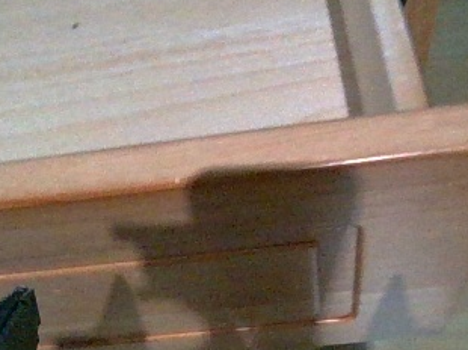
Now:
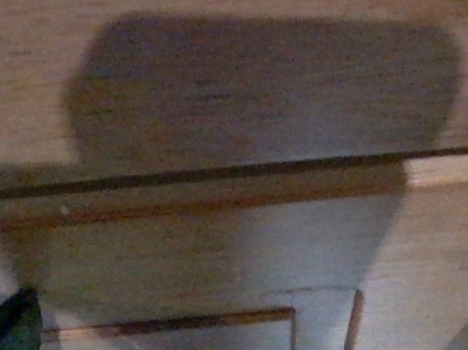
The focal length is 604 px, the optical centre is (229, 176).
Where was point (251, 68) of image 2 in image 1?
out of view
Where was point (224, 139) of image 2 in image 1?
out of view
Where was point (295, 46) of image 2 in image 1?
out of view
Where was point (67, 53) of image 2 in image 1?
out of view
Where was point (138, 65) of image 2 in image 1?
out of view
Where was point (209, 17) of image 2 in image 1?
out of view
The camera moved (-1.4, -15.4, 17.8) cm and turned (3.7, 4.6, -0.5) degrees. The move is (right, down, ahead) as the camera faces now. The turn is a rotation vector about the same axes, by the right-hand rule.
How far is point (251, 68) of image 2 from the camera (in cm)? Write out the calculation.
Same point in image 1: out of view, so can't triangulate
Estimated depth ~ 6.7 cm
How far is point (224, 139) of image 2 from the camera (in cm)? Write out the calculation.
Same point in image 1: out of view, so can't triangulate
Estimated depth ~ 7.5 cm
